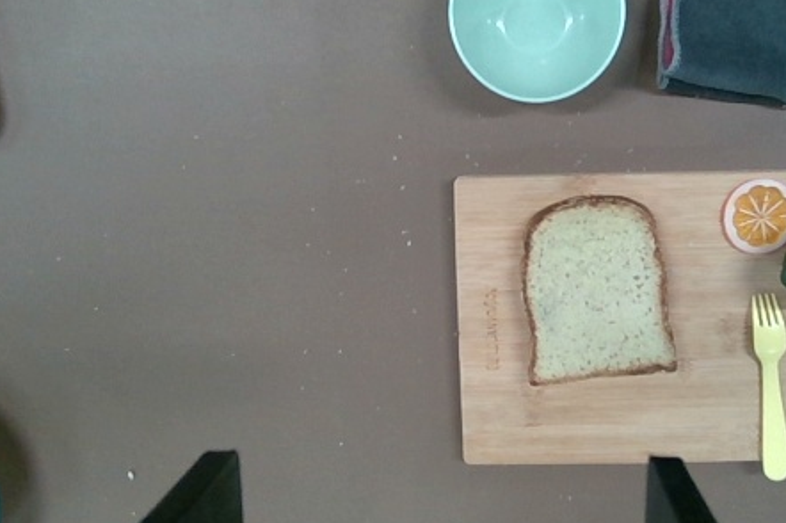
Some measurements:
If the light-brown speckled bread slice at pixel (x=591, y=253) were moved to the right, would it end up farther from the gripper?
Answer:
yes
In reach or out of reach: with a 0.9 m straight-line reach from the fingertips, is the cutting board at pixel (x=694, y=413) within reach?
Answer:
yes
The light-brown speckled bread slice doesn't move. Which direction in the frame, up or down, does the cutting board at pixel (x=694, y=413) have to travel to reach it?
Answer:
up
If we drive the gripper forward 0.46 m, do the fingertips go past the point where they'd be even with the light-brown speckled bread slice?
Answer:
yes
